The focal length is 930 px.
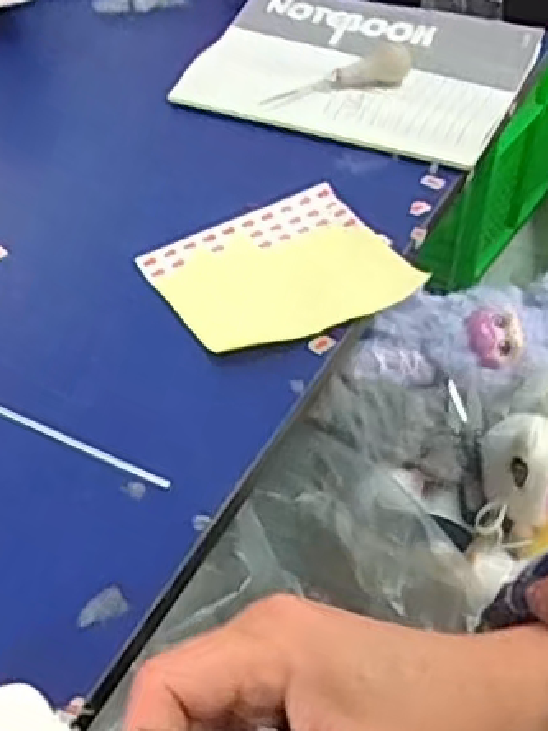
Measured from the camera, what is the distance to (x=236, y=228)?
51.1cm

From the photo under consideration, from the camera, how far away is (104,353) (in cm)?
44.0

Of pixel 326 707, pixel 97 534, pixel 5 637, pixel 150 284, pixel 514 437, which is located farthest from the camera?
pixel 514 437

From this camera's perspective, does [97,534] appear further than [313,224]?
No

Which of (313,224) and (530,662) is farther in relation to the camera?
(313,224)

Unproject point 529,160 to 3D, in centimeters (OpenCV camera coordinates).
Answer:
(33.4, -26.8, 129.4)

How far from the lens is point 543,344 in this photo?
83.5 cm

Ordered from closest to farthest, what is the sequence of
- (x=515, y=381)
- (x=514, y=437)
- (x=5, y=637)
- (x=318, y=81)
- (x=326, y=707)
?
(x=326, y=707) < (x=5, y=637) < (x=318, y=81) < (x=514, y=437) < (x=515, y=381)

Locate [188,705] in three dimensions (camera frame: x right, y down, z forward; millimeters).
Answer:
(-23, 92, 244)

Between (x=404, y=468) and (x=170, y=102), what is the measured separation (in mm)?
336

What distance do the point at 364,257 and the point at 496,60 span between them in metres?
0.203

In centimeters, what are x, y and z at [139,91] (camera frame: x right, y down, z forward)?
(-9.3, -18.5, 63.8)

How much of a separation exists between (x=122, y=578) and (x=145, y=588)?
0.011 meters

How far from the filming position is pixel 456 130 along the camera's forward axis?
1.860 ft

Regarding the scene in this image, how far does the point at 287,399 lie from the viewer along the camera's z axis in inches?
16.95

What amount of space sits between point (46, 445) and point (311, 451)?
1.193 ft

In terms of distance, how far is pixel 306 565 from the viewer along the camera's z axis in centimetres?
71.0

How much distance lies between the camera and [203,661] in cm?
24.7

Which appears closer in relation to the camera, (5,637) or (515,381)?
(5,637)

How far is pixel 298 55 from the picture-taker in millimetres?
637

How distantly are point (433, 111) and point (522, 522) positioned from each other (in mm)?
322

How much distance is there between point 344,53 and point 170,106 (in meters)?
0.120

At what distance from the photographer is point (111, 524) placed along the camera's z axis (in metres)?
0.378
